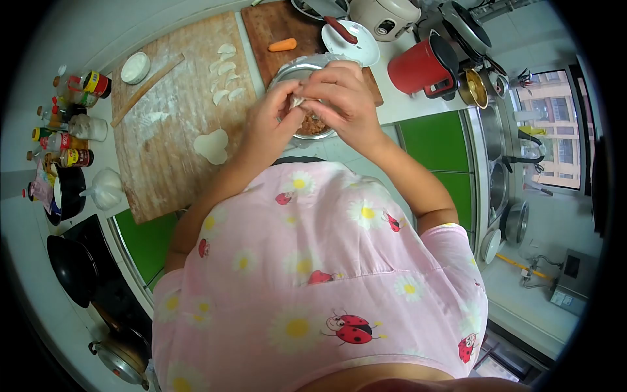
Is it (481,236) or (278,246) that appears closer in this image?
(278,246)

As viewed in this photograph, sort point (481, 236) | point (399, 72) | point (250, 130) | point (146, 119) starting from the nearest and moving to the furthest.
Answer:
point (250, 130) → point (146, 119) → point (399, 72) → point (481, 236)

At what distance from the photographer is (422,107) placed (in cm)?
60.2

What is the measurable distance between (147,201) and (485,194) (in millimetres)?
1422

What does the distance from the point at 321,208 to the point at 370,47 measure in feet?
1.84

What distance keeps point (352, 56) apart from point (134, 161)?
0.73m

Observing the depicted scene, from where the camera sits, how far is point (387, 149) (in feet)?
0.86

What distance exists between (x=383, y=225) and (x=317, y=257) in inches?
3.86

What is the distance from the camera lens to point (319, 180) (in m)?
0.34

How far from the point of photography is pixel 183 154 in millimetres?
466

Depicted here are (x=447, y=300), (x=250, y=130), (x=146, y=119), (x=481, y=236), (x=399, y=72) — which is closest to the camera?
(x=447, y=300)

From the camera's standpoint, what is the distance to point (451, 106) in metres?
0.64

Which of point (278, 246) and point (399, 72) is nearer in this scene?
point (278, 246)

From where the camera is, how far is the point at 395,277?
0.18 m

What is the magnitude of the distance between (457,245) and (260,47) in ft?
2.10

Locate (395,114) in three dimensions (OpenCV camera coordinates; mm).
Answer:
(316, -242, 593)

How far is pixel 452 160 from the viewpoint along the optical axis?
1930 mm

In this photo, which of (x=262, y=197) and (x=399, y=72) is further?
(x=399, y=72)

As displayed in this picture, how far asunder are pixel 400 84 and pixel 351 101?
534 millimetres

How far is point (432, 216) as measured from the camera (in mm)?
292

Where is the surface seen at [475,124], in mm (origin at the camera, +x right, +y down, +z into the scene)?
(846, -306, 669)

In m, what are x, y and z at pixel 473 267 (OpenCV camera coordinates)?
(0.226, 0.107, 0.174)

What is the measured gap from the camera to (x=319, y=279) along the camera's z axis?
0.18 metres
